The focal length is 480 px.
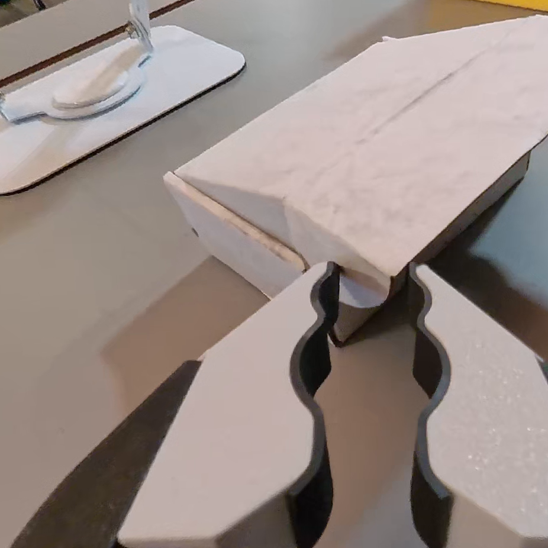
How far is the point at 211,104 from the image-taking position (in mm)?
409

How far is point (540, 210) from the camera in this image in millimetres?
230

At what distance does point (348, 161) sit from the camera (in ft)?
0.555

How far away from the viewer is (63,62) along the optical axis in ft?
1.796

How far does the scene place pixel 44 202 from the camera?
0.372 metres

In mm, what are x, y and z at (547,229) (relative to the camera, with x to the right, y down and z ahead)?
(140, -23, 221)

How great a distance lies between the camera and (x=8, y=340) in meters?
0.284

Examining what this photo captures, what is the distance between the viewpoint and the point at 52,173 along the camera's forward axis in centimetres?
39.4

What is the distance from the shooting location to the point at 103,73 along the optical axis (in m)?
0.471

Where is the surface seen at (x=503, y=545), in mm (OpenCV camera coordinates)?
(31, 37, 56)

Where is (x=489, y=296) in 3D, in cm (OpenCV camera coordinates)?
(10.2, 1.1, 20.6)

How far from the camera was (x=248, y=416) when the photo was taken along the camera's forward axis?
0.083 meters
